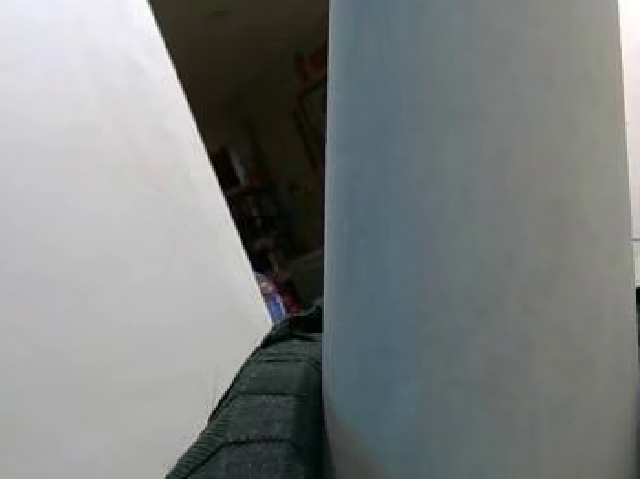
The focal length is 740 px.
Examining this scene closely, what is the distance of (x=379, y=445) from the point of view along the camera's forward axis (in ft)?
0.230

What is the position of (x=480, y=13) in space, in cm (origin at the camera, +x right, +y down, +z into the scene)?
(1.5, -2.1, 7.0)

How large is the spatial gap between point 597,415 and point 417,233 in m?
0.025

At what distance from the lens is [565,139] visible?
0.230 feet

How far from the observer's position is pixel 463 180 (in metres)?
0.069

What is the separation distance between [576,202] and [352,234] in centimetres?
2.3

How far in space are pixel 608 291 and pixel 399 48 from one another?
32 mm

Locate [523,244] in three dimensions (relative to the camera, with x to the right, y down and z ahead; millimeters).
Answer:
(19, 0, 68)

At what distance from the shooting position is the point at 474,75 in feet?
0.228

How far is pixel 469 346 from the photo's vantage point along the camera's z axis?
6.8cm

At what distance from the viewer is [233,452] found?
0.224ft

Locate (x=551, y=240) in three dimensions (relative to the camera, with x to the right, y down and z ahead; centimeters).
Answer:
(2.2, 0.0, 6.9)

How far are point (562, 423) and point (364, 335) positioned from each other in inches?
0.81

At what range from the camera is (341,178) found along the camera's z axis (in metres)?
0.078

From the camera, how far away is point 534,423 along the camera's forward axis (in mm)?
66

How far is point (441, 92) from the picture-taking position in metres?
0.070
